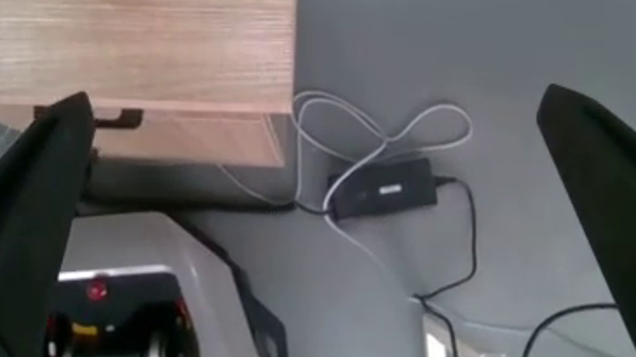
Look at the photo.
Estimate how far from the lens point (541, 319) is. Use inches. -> 47.4
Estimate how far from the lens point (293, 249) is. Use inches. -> 47.3
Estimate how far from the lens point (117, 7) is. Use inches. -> 17.5
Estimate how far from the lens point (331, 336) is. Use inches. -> 46.8
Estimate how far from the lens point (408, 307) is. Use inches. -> 47.2
